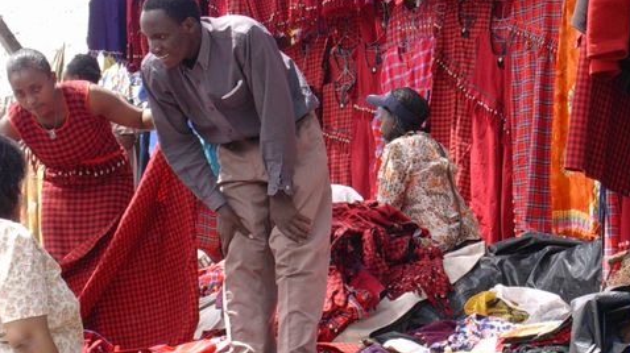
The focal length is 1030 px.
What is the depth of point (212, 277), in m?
6.56
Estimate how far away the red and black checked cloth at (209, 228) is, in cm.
591.0
